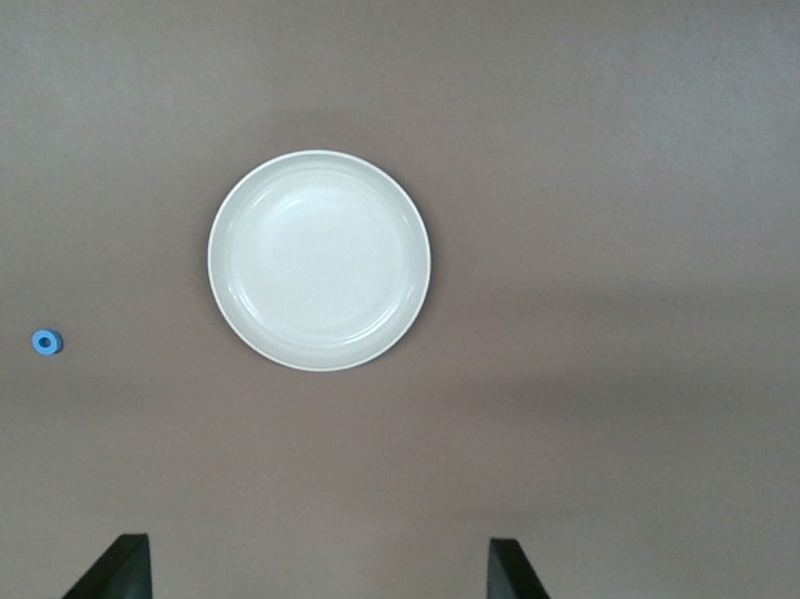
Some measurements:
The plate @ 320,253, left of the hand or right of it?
left
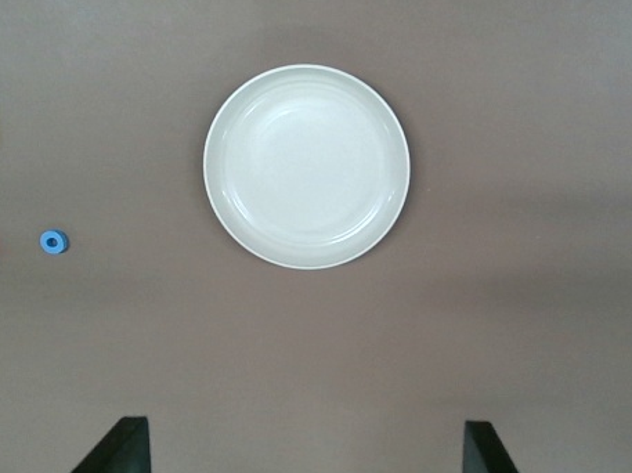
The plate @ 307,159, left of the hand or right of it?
left
